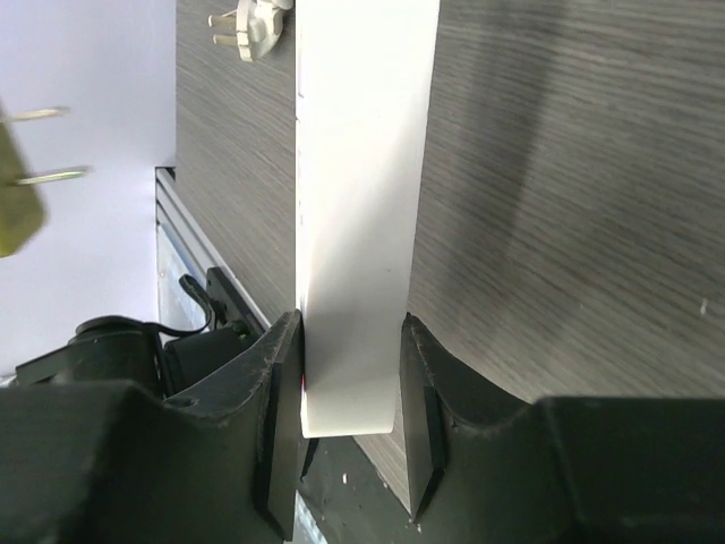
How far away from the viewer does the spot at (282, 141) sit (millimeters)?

approx. 284 mm

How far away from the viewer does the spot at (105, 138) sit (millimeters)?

approx. 501 mm

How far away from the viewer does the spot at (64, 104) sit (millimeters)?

approx. 460 mm

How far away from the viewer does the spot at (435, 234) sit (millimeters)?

approx. 189 mm

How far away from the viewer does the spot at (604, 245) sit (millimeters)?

approx. 133 mm

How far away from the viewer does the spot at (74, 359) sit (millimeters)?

approx. 275 mm

